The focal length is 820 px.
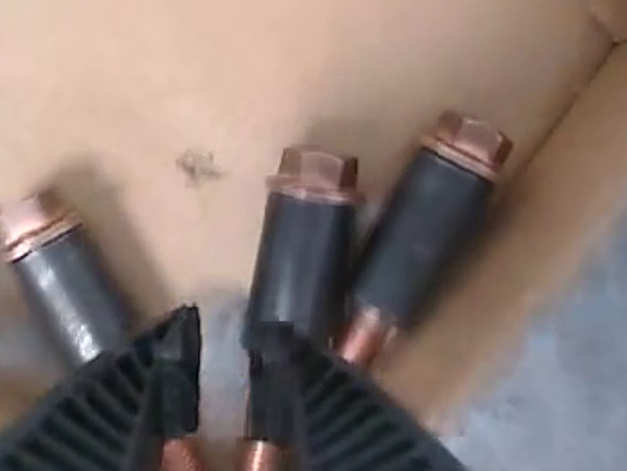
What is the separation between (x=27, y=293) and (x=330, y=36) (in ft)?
0.282

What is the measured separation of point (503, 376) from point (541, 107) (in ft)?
0.202

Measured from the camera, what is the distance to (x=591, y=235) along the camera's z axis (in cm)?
14.9

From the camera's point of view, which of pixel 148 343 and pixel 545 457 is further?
pixel 545 457

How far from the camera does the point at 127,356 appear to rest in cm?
11.4

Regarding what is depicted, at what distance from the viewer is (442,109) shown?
18.3 cm

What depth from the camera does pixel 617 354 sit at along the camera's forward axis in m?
0.193

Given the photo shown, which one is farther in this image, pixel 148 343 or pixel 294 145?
pixel 294 145

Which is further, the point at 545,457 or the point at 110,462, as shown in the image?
the point at 545,457

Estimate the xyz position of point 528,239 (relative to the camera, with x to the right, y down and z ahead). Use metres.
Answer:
(0.042, 0.001, 0.164)

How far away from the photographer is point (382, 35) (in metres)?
0.180

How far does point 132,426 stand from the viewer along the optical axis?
0.104m

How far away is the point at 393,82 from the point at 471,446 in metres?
0.086

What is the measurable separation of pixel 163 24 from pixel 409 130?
60mm

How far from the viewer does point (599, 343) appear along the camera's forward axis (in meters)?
0.193

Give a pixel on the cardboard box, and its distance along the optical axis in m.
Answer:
(227,8), 0.178 m

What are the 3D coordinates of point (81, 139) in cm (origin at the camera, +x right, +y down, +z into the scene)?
(-5.2, -2.1, 18.0)

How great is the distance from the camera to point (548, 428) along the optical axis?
0.638 ft
